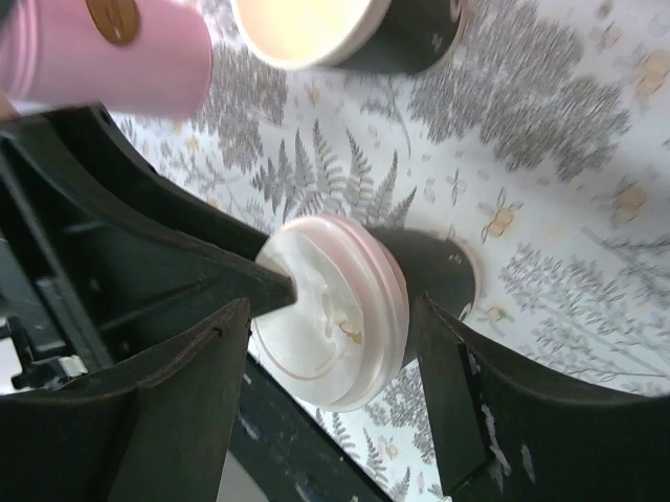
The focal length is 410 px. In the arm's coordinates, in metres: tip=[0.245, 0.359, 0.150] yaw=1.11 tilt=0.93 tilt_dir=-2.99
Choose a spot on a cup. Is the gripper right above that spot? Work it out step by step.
Cup: pixel (389, 37)
Where the gripper would land: (351, 301)
Gap right in the image: about -0.010 m, after correcting for the viewing angle (in raw pixels, the point is right of the landing spot)
Gap up in the image: about 0.109 m
Image right, in the arm's axes = (cos(yaw), sin(yaw)) = (cos(1.11), sin(1.11)) = (0.445, 0.896)
Image up, in the arm's axes = (-sin(yaw), cos(yaw)) = (-0.896, 0.445)
Move = gap right * image right + gap up * image up = -0.010 * (0.445, 0.896) + 0.109 * (-0.896, 0.445) = (-0.102, 0.040) m
New position = tip + move = (0.245, 0.359) + (-0.102, 0.040) = (0.143, 0.399) m
Length of the move = sqrt((-0.102)^2 + 0.040^2) = 0.110 m
Lined up (within 0.02 m)? 0.110 >= 0.02, so no
